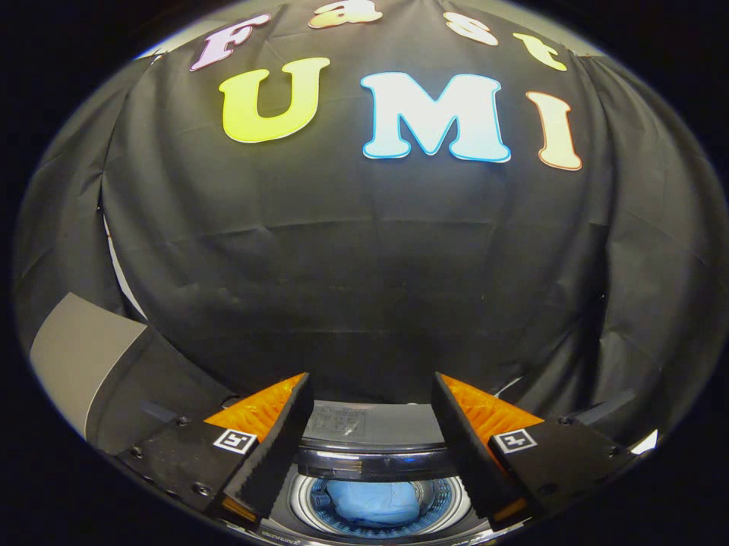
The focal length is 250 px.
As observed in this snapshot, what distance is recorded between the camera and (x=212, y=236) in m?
0.62

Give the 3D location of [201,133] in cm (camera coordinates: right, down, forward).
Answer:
(-47.2, -46.4, 47.8)

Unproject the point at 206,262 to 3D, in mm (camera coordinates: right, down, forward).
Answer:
(-483, -41, 648)

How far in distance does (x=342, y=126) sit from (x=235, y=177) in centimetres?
31.6

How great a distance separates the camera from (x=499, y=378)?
0.84 meters

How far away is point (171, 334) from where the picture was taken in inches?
27.49

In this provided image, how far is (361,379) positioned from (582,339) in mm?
852

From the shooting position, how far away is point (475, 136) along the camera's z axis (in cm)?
45.5

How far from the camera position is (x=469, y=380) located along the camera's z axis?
820 millimetres

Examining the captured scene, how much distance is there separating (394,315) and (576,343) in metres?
0.73

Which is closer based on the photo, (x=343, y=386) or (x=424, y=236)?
(x=424, y=236)

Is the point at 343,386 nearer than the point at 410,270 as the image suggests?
No

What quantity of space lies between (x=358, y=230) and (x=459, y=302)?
1.182 ft

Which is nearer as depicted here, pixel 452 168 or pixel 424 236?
pixel 452 168

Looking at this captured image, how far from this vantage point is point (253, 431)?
74 mm

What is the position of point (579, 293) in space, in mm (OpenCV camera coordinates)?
(740, 70, 622)

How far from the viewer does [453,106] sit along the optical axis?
428 millimetres

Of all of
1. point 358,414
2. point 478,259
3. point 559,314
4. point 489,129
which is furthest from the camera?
point 559,314

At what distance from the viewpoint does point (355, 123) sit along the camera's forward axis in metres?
0.50

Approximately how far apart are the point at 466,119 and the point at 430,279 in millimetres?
484

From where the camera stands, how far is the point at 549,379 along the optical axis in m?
0.70

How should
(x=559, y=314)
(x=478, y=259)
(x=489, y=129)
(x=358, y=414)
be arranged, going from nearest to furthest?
(x=358, y=414)
(x=489, y=129)
(x=478, y=259)
(x=559, y=314)

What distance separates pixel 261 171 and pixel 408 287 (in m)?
0.53
